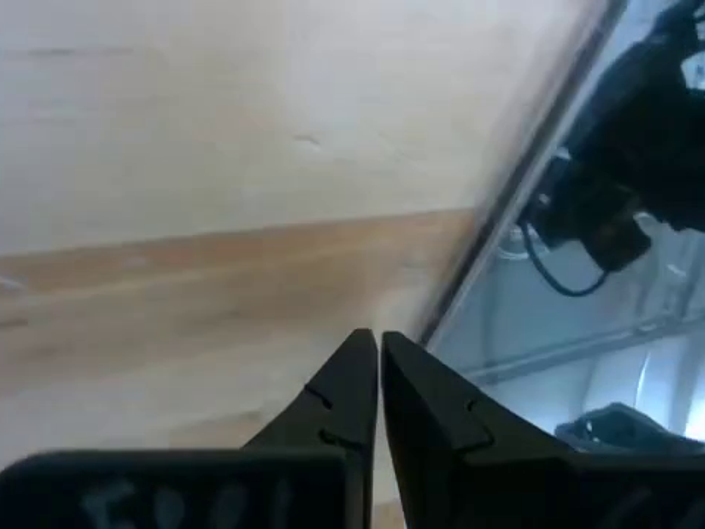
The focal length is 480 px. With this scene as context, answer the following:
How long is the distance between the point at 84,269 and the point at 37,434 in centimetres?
4.0

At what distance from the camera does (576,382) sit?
0.139 meters

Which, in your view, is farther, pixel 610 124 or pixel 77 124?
pixel 610 124

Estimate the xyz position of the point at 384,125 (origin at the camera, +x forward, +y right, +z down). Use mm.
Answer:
(88, 6, -25)

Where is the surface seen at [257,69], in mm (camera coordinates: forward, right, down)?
(78, -16, -32)

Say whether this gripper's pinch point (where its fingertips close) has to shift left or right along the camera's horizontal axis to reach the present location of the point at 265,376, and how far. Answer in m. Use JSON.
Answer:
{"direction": "left", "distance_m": 0.026}

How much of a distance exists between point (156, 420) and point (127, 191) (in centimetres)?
5.2

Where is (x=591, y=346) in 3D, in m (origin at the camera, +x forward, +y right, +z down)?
(0.135, 0.067, 0.023)

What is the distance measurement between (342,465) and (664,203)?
12.0cm

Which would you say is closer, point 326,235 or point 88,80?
point 88,80

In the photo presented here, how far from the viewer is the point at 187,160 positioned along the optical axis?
8.0 centimetres

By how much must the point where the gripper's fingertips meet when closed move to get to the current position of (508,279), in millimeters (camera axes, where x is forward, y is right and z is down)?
(4, 30, -16)

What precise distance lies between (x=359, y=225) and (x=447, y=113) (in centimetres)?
2.7

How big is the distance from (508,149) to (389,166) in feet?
0.087

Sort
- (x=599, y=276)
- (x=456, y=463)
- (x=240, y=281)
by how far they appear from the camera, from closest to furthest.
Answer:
(x=456, y=463)
(x=240, y=281)
(x=599, y=276)

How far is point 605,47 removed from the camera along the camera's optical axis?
97 millimetres

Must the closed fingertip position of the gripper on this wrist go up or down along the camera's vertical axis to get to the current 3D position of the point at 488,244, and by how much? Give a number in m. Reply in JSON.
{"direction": "up", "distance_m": 0.025}

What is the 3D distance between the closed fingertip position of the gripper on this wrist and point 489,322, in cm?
2.9

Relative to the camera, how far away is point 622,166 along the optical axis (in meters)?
0.112

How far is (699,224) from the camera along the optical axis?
127 millimetres

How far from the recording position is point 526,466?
4.3 cm

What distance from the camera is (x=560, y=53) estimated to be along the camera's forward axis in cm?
9.4

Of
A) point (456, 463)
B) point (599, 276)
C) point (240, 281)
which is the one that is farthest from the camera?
point (599, 276)

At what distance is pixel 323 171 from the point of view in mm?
88

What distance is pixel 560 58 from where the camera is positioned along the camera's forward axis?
3.70 inches

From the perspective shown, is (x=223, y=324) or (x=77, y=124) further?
(x=223, y=324)
